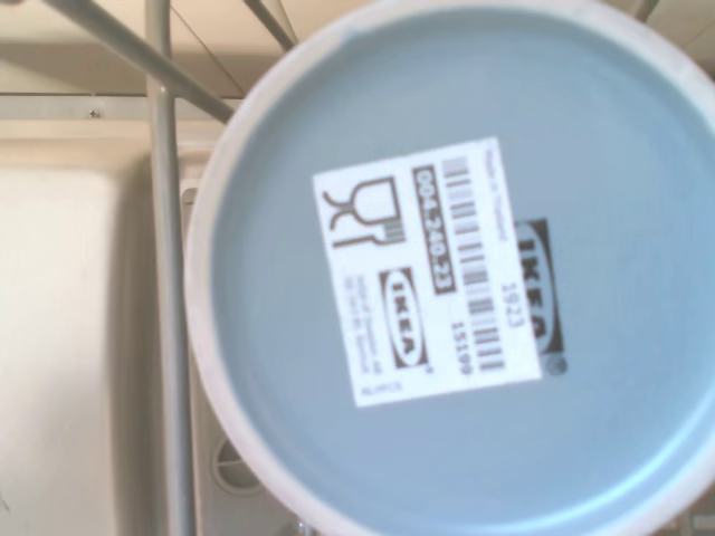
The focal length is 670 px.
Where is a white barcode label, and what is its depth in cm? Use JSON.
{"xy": [418, 226], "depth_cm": 9.1}
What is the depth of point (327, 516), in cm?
8.7
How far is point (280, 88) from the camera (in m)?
0.090
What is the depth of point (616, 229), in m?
0.086
